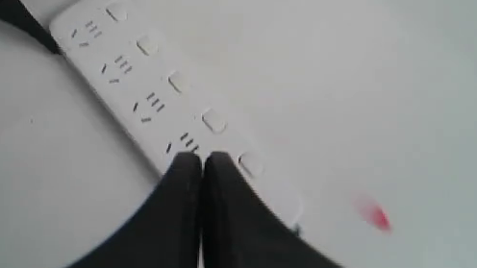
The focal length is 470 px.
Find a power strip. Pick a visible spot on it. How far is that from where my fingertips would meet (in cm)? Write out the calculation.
Where the fingertips would meet: pixel (202, 209), depth ≈ 12.0 cm
Power strip: pixel (136, 73), depth ≈ 38.1 cm
Forward = object depth − fingertip depth = 38.1 − 12.0 = 26.1 cm
Right of the fingertips ≈ -5.0 cm
Down from the fingertips ≈ -3.6 cm
Total distance = √(forward² + right² + down²) = √(26.1² + (-5.0)² + (-3.6)²) = 26.8 cm
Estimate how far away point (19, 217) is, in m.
0.358
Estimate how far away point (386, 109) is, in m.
0.410
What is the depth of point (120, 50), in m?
0.388
